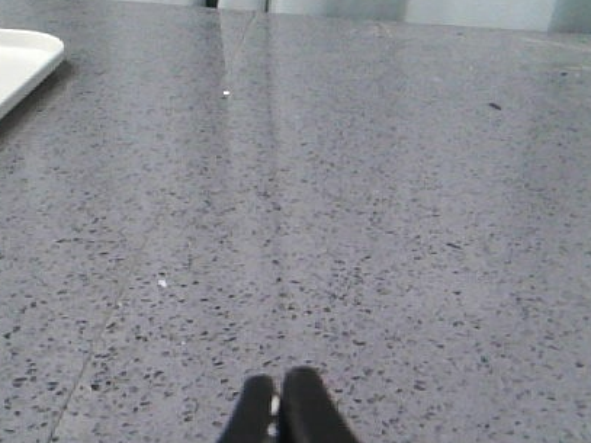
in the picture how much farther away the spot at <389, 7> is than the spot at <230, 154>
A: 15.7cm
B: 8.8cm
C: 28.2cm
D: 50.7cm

C: 28.2cm

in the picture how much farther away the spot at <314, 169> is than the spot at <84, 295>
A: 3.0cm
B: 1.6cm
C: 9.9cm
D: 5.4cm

C: 9.9cm

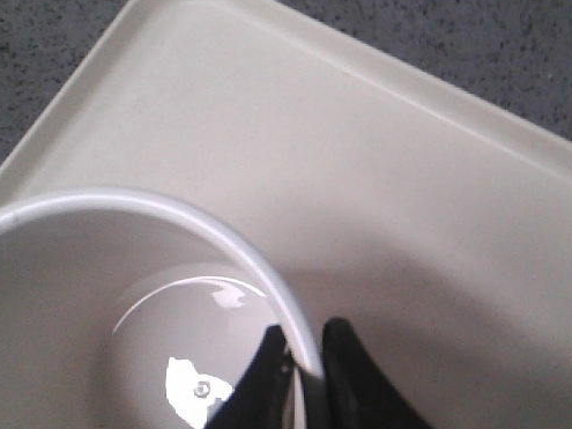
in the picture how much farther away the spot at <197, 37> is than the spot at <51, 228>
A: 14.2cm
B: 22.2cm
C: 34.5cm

A: 14.2cm

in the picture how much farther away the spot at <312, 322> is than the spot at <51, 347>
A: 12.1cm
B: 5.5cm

B: 5.5cm

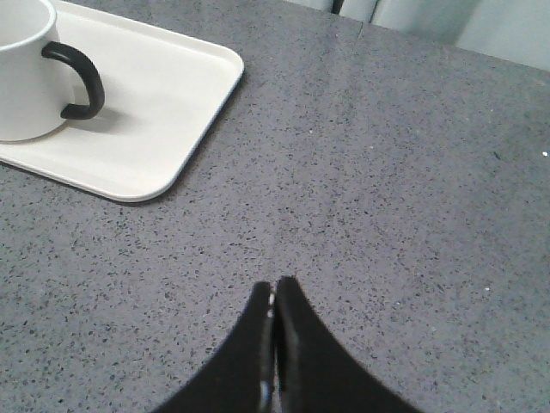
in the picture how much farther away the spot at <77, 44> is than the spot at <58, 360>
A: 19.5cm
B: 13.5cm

A: 19.5cm

